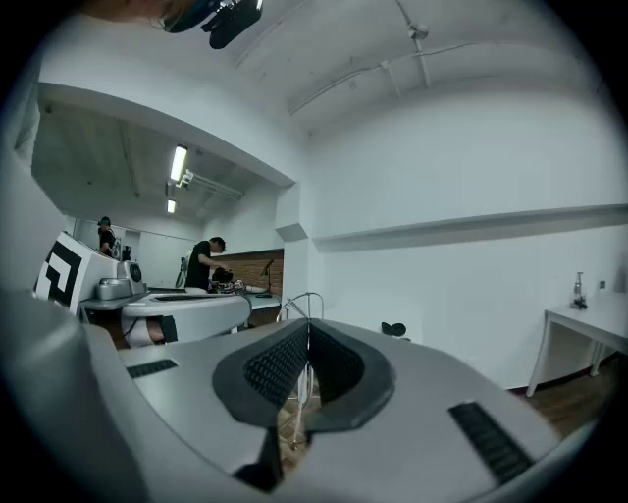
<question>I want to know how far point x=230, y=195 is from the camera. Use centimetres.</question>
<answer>About 307.9 centimetres.</answer>
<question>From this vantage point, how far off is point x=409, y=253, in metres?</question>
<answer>About 1.111 metres.</answer>
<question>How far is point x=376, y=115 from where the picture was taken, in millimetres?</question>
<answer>About 1278 millimetres.</answer>
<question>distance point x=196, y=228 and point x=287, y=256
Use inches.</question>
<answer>About 208.5 inches.</answer>
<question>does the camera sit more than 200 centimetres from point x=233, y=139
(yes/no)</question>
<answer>No.</answer>
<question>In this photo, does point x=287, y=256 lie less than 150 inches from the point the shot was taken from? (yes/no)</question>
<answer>Yes.</answer>
